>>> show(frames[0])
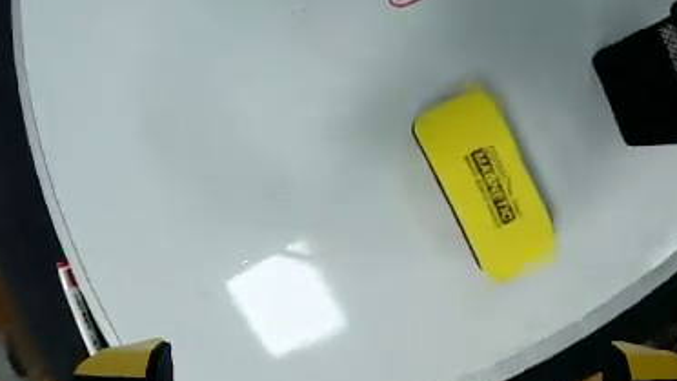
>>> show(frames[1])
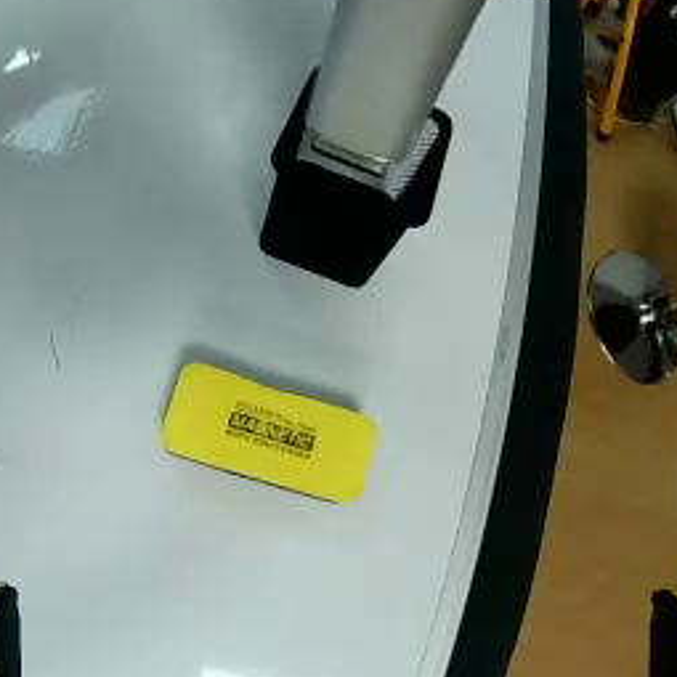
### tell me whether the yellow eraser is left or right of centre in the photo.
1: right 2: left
2: left

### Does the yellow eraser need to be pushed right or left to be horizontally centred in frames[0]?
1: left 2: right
1: left

